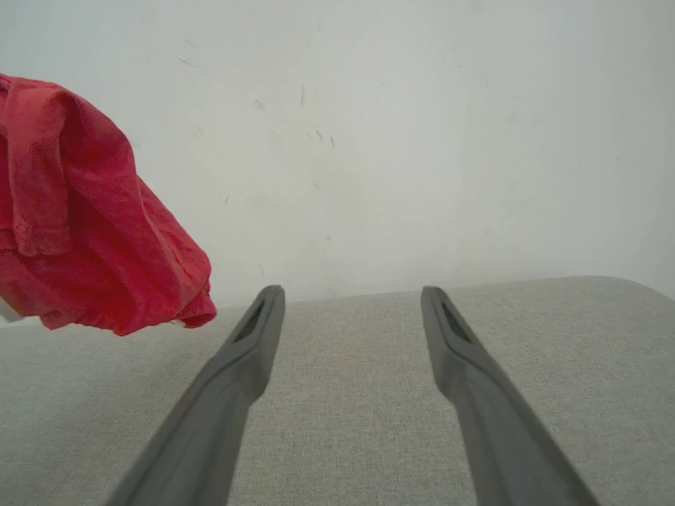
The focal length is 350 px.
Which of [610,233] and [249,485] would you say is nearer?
[249,485]

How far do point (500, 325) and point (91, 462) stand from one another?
39.1 centimetres

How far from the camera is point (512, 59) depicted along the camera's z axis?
1.518ft

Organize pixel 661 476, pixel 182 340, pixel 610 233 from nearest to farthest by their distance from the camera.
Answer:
pixel 661 476 → pixel 182 340 → pixel 610 233

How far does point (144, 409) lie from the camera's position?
0.311m

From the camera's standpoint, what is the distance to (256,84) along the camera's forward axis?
0.490 m

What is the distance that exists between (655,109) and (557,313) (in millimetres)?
379

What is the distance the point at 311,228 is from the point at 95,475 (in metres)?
0.407

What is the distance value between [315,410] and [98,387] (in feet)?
0.733

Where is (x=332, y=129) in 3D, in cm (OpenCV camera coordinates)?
(-0.7, -18.1, 51.2)

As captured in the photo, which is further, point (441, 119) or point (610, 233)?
point (610, 233)

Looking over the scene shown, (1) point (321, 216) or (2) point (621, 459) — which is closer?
(2) point (621, 459)

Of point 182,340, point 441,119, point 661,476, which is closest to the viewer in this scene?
point 661,476

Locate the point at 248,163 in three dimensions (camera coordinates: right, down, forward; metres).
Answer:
(-0.136, -0.137, 0.538)

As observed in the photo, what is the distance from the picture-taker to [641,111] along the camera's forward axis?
1.588ft

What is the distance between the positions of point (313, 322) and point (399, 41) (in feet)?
1.269

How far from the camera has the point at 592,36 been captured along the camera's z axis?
446mm

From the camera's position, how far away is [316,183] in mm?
549

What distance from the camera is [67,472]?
259 mm

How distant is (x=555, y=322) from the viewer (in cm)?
36.6

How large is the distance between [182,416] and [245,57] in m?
0.514

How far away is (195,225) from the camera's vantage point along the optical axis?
585mm

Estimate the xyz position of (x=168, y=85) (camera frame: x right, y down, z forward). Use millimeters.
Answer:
(-237, -236, 494)
